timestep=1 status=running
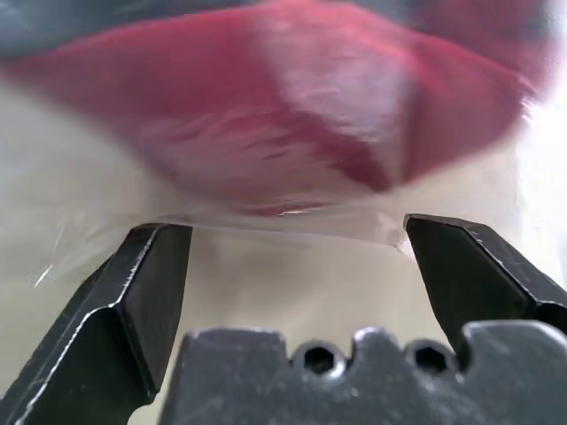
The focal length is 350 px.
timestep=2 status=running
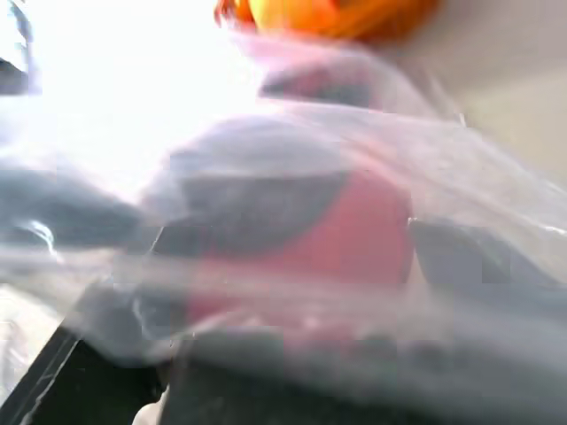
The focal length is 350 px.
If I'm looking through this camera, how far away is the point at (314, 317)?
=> 0.073 m.
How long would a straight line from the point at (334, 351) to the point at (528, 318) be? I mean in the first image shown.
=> 0.035 m.
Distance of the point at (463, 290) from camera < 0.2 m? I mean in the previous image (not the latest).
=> Yep.
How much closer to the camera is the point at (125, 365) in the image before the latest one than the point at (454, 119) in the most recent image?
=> 0.120 m.
